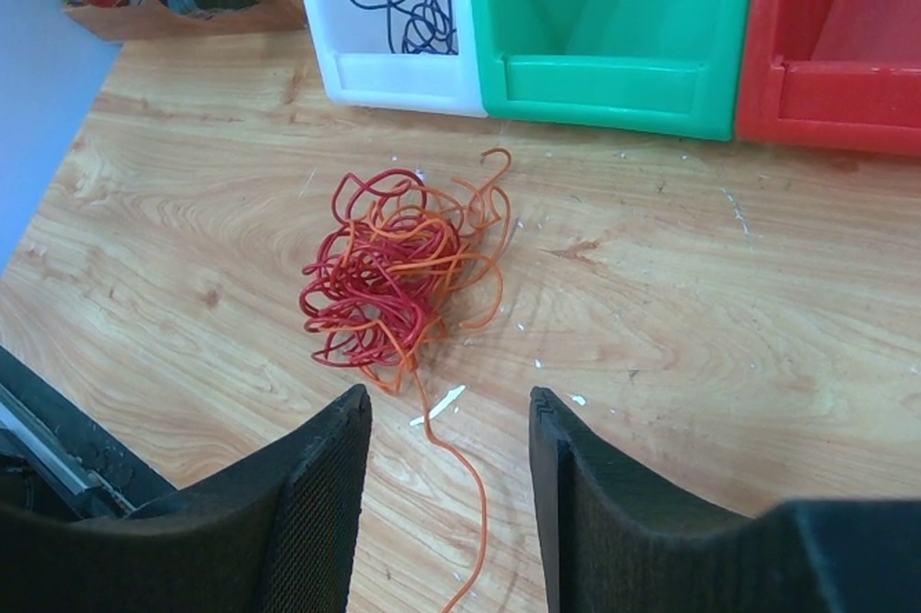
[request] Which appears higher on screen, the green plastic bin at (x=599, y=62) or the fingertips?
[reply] The green plastic bin at (x=599, y=62).
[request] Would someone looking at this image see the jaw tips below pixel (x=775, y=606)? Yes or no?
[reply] No.
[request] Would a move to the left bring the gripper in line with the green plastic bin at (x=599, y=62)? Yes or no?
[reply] No.
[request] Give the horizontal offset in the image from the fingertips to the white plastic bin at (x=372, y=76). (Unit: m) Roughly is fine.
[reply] 0.05 m left.
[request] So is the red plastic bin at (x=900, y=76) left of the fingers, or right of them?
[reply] Right.
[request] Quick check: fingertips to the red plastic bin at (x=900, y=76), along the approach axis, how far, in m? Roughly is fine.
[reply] Approximately 0.10 m.
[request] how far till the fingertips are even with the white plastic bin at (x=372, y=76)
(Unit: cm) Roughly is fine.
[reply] Approximately 24 cm.
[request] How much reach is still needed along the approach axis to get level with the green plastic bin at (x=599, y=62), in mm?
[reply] Approximately 167 mm.
